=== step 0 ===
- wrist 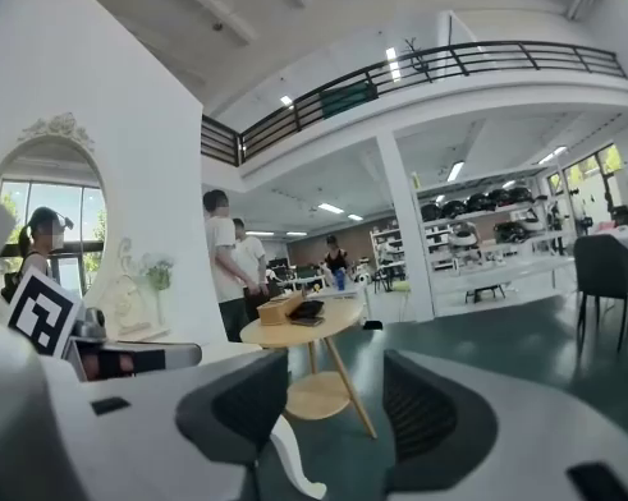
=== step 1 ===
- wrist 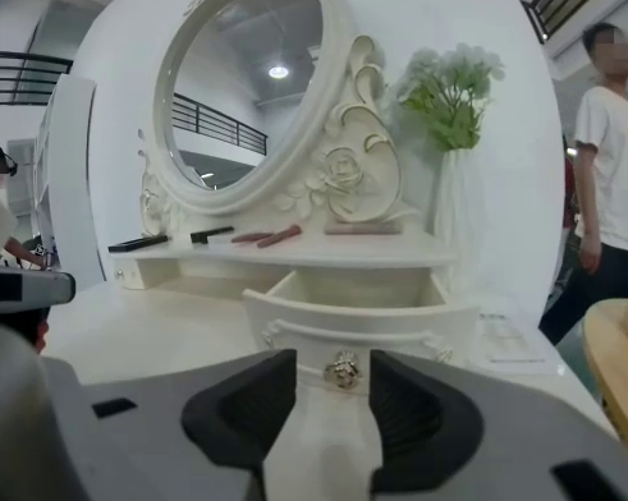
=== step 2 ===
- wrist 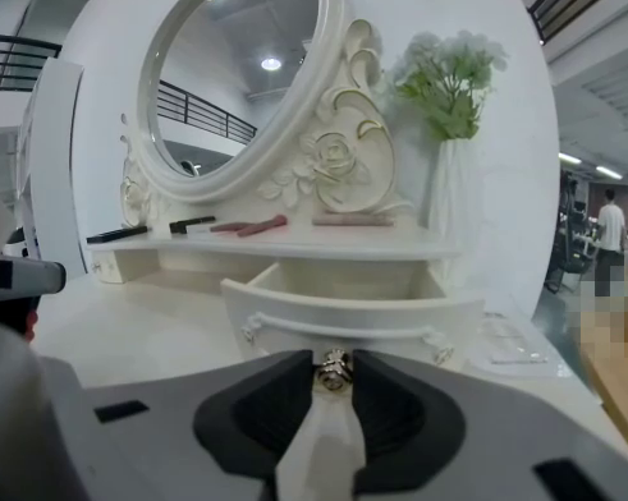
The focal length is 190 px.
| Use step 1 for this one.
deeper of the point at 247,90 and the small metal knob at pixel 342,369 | The point at 247,90. |
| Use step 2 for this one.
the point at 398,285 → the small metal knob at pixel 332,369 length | 0.10 meters. |
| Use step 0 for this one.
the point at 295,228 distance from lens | 5.50 meters. |
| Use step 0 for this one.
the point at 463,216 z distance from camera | 1.85 meters. |
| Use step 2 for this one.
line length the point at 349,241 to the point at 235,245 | 0.12 meters. |
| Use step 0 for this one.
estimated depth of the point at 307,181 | 3.52 meters. |
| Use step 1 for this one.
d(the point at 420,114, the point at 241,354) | 0.37 meters. |
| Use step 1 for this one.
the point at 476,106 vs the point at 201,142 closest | The point at 476,106. |
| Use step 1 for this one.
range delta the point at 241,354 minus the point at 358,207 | -0.10 meters. |
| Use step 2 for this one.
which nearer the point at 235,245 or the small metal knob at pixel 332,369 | The small metal knob at pixel 332,369. |
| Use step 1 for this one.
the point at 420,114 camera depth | 0.21 meters. |
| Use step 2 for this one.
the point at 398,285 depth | 0.16 meters. |
